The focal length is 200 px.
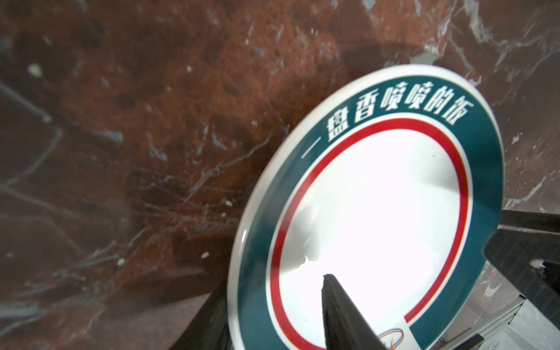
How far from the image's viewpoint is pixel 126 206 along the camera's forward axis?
7.0 centimetres

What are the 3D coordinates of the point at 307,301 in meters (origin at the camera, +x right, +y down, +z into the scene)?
(0.016, 0.067, 0.110)

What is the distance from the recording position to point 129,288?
8.0 cm

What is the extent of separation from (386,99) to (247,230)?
0.077 meters

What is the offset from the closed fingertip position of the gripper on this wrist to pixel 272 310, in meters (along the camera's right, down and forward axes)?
(-0.003, 0.012, 0.001)

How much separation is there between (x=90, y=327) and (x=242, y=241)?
2.85 inches

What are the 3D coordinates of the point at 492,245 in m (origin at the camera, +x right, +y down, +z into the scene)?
(0.109, 0.034, 0.100)

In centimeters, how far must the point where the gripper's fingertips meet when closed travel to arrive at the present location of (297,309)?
2.4

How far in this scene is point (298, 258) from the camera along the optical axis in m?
0.100

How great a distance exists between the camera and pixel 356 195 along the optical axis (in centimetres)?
10.4

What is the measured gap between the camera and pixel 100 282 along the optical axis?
0.246 ft

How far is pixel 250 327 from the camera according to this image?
84 millimetres

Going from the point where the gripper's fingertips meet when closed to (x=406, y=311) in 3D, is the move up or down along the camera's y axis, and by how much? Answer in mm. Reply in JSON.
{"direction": "down", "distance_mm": 45}

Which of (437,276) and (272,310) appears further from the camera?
(437,276)

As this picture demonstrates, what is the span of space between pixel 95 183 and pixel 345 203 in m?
0.103

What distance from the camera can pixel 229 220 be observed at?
0.088m

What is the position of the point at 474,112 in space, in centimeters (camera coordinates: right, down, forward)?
(10.3, -3.0, 10.3)

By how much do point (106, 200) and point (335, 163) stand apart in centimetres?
8.9

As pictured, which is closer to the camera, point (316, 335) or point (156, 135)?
point (156, 135)

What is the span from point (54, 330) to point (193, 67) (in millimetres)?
106

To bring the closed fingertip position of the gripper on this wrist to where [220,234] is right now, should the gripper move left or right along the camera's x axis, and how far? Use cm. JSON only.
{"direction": "left", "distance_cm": 2.6}

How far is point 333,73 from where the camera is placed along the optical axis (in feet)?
0.277

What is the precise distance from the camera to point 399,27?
0.295 feet

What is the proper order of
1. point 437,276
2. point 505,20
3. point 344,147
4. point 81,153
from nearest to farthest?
point 81,153, point 344,147, point 505,20, point 437,276

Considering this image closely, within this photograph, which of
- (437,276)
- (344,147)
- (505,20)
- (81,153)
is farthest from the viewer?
(437,276)

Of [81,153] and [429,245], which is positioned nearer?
[81,153]
